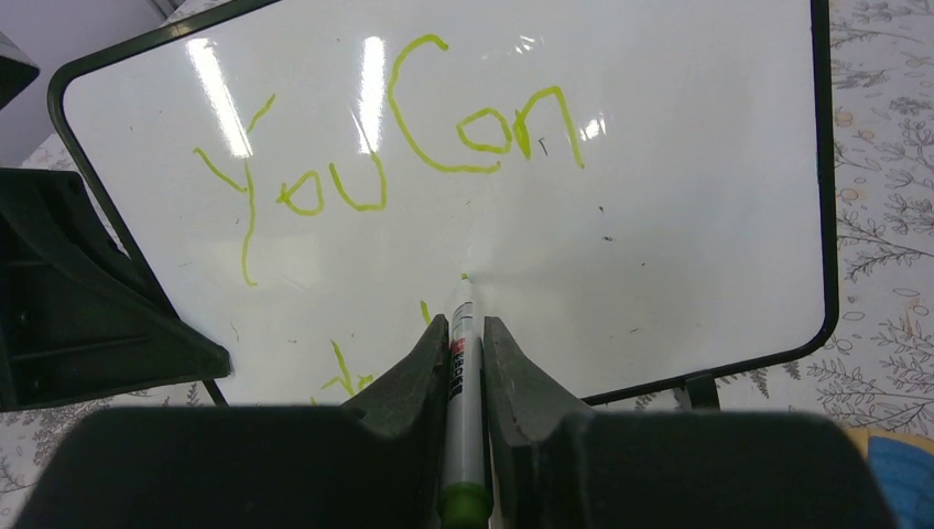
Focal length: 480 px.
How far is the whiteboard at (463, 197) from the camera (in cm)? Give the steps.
Actual size ≈ 29.9 cm
Edge pixels: (113, 205), (818, 189)
Size in pixels = √((818 - 113)² + (205 - 189)²) = 705 px
Distance = focal length · actual size / size in pixels = 480 · 29.9 / 705 = 20.4 cm
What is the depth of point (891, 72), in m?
0.337
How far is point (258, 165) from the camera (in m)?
0.199
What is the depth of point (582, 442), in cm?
3.6
